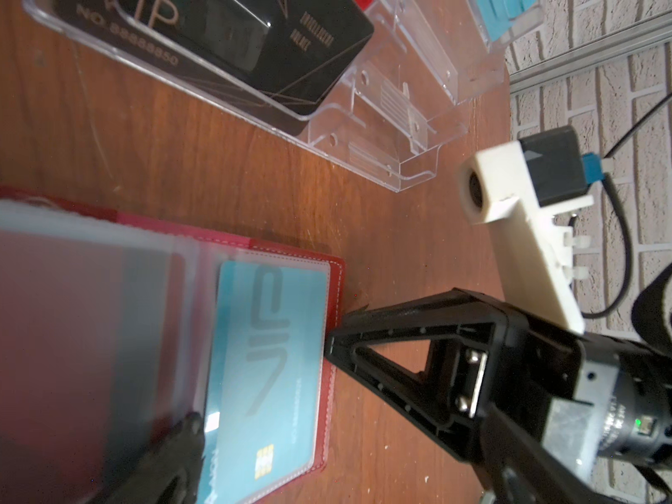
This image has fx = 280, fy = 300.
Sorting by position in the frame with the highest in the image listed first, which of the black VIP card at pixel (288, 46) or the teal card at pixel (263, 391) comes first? The black VIP card.
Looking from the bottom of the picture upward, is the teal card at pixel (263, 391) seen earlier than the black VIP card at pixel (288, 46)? Yes.
